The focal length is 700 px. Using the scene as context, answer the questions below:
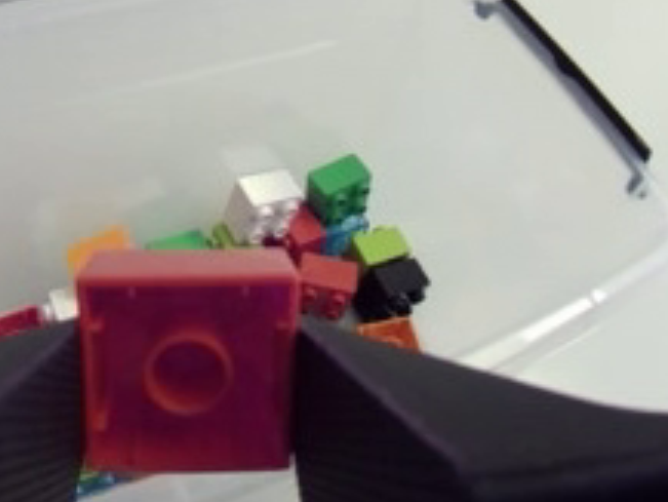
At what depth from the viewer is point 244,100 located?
0.320m

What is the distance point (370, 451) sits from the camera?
0.071m

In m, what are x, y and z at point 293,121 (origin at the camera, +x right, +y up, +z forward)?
(-0.020, 0.066, 0.352)

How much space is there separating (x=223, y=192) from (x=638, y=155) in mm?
210

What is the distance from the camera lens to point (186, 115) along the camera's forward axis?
309 mm

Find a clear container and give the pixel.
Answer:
(586, 109)

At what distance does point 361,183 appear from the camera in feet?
1.279

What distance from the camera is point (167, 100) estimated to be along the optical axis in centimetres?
29.5

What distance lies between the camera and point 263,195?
0.355m

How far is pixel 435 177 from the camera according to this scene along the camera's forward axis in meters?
0.367

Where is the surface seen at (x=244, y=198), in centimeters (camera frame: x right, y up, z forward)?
(-4.6, 2.7, 35.5)

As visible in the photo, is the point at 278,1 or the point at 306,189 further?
the point at 306,189

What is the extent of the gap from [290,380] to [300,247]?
28.0cm

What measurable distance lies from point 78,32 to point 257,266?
0.191m

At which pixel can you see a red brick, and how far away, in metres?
(189,361), 0.098 metres

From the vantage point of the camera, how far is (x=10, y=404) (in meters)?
0.063

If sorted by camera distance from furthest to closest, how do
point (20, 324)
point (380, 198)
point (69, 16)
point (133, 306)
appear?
1. point (380, 198)
2. point (20, 324)
3. point (69, 16)
4. point (133, 306)

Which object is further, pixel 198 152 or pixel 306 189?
pixel 306 189

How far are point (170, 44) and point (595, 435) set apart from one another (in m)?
0.256
